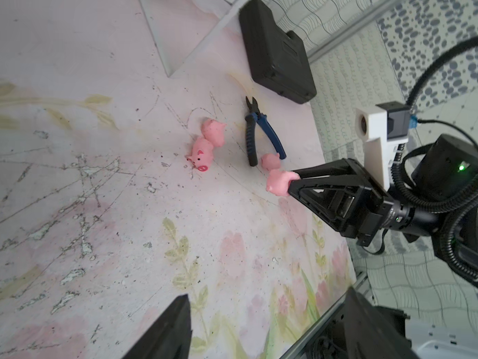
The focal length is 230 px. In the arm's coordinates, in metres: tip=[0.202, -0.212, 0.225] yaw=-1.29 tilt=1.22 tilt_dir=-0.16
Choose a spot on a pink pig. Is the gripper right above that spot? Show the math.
Pink pig: pixel (279, 179)
Spot straight below the gripper: (95, 318)
Gap right in the picture ≈ 0.099 m
Gap up in the picture ≈ 0.127 m
Picture right, in the arm's axes = (cos(yaw), sin(yaw)) = (cos(-1.29), sin(-1.29)) = (0.277, -0.961)
Picture up, in the arm's axes = (-sin(yaw), cos(yaw)) = (0.961, 0.277)
Move = gap right * picture right + gap up * picture up = 0.099 * (0.277, -0.961) + 0.127 * (0.961, 0.277) = (0.149, -0.060) m
Target = tip + move = (0.202, -0.212) + (0.149, -0.060) = (0.351, -0.272) m
Distance to move = sqrt(0.149^2 + (-0.060)^2) = 0.161 m
Lined up (within 0.02 m)? 0.161 >= 0.02, so no
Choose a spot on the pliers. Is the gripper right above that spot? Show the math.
Pliers: pixel (256, 116)
Spot straight below the gripper: (95, 318)
Gap right in the picture ≈ 0.169 m
Gap up in the picture ≈ 0.345 m
Picture right, in the arm's axes = (cos(yaw), sin(yaw)) = (cos(-1.29), sin(-1.29)) = (0.277, -0.961)
Picture up, in the arm's axes = (-sin(yaw), cos(yaw)) = (0.961, 0.277)
Move = gap right * picture right + gap up * picture up = 0.169 * (0.277, -0.961) + 0.345 * (0.961, 0.277) = (0.378, -0.067) m
Target = tip + move = (0.202, -0.212) + (0.378, -0.067) = (0.580, -0.279) m
Distance to move = sqrt(0.378^2 + (-0.067)^2) = 0.384 m
Lined up (within 0.02 m)? 0.384 >= 0.02, so no
